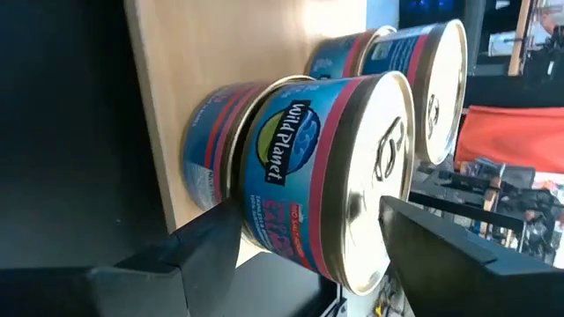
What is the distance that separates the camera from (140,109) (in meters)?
0.166

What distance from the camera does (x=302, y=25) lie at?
195 mm

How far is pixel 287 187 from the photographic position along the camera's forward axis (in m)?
0.105

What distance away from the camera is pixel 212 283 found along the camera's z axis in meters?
0.075

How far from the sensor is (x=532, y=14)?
228.1cm

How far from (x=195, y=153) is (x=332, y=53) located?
0.386ft

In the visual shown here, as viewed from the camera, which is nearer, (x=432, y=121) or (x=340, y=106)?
(x=340, y=106)

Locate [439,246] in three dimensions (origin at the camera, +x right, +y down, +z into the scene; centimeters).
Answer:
(3.7, 2.1, 7.0)

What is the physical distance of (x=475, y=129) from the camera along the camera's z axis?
4.092m

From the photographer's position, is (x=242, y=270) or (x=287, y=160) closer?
(x=287, y=160)

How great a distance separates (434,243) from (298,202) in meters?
0.046

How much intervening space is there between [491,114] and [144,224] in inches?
190.34

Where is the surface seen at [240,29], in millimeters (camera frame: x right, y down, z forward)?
(-26, -72, 158)

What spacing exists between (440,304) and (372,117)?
0.061m

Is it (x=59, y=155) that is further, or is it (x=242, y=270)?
(x=242, y=270)

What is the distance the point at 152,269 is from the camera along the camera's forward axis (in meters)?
0.056

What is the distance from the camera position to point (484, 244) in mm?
68
